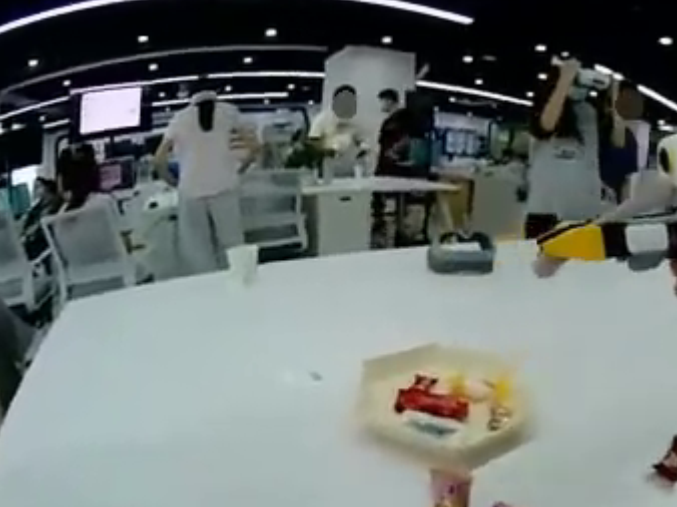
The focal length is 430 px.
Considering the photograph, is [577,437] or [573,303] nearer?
[577,437]

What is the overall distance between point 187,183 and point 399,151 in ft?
7.84

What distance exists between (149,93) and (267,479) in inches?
113.20

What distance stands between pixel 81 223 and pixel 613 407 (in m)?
2.17

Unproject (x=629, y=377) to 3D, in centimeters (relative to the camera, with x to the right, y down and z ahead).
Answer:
(41.7, 16.8, 48.8)

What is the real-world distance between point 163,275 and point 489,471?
97.11 inches

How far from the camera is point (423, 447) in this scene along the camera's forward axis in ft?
1.29

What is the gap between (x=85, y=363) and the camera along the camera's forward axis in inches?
23.72

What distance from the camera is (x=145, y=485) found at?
0.35m

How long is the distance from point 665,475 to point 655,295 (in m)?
0.71

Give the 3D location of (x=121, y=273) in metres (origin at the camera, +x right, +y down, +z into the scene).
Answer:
(-1.101, 0.047, 1.941)

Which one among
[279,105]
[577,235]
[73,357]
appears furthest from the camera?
[279,105]

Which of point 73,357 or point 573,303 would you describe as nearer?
point 73,357

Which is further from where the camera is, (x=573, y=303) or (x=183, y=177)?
(x=183, y=177)

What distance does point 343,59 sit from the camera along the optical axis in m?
5.60

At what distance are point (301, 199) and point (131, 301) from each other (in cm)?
215.3

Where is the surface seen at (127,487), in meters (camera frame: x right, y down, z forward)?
(-0.229, 0.215, 0.345)

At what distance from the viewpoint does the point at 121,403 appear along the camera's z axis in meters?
0.49

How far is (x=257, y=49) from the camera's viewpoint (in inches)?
216.63

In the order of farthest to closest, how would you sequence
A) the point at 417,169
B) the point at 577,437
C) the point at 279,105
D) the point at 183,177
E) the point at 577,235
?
the point at 279,105 → the point at 417,169 → the point at 183,177 → the point at 577,437 → the point at 577,235

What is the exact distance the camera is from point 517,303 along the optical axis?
0.78m

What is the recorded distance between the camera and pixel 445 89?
18.557 feet

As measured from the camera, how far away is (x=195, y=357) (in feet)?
2.00
